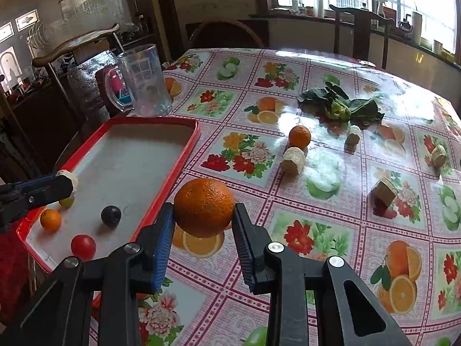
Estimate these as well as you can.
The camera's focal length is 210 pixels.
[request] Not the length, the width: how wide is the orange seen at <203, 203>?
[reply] 32 millimeters.
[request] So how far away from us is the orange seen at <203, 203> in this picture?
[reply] 104 millimeters.
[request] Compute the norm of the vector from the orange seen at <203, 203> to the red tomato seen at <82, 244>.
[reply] 179 millimeters.
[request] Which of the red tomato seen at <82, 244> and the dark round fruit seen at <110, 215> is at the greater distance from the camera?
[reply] The dark round fruit.
